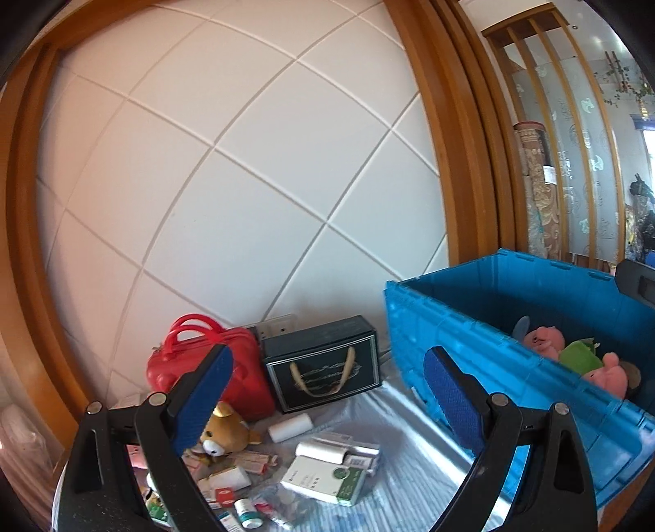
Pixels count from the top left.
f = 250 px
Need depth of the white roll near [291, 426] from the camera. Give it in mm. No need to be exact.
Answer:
495 mm.
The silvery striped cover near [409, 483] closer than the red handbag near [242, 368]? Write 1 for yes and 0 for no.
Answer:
1
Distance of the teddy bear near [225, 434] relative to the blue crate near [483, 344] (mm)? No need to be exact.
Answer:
482 mm.
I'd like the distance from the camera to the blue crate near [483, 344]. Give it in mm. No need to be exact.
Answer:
262 mm.
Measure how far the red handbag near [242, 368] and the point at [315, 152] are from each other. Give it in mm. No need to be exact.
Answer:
632 mm.
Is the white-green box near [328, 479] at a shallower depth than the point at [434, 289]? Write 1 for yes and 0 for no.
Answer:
1
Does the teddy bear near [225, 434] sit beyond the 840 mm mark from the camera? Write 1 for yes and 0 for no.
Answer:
0
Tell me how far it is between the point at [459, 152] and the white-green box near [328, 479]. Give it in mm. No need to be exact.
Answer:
1006 mm.
